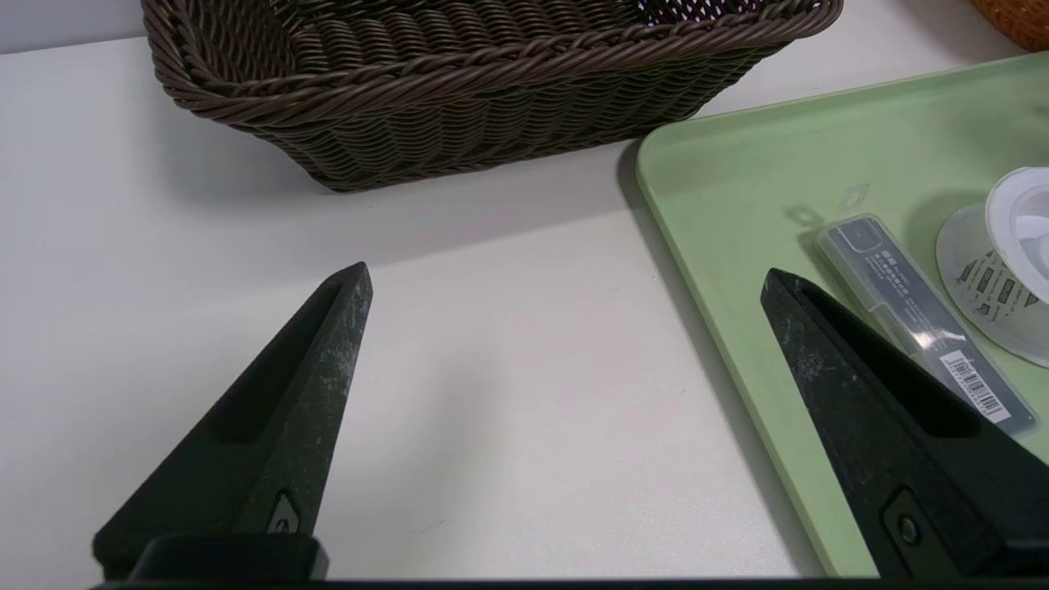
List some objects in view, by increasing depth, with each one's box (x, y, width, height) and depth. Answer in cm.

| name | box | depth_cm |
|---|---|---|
| brown wicker basket | [143, 0, 700, 191] | 19.4 |
| clear plastic case | [817, 214, 221, 223] | 26.6 |
| green tray | [638, 52, 411, 524] | 30.3 |

